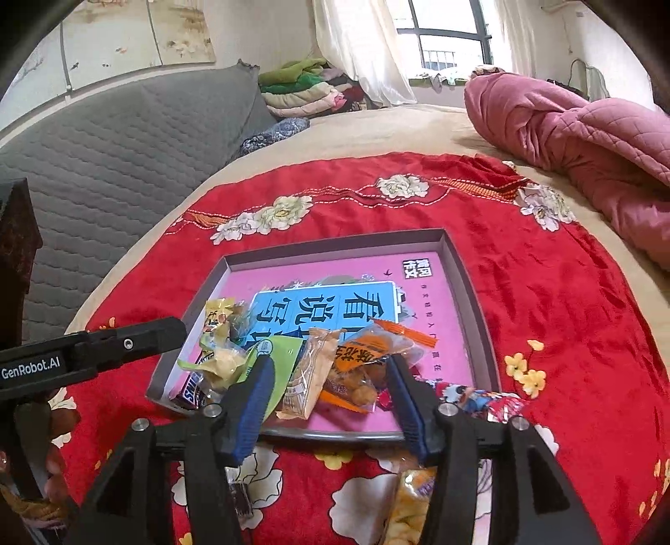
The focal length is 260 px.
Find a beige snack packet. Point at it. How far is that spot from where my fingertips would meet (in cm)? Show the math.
Where the fingertips would meet: at (334, 364), depth ~ 12.9 cm
Beige snack packet: at (305, 385), depth ~ 15.9 cm
Forward = object depth - fingertip depth = 15.9 - 12.9 = 3.0 cm
Right of the fingertips ~ -1.8 cm
Down from the fingertips ~ 2.3 cm
Distance = sqrt(forward**2 + right**2 + down**2) = sqrt(3.0**2 + (-1.8)**2 + 2.3**2) = 4.2 cm
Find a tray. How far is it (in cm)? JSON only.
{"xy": [438, 299], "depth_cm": 23.8}
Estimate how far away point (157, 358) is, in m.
0.260
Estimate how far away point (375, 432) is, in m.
0.154
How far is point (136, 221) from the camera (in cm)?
59.4
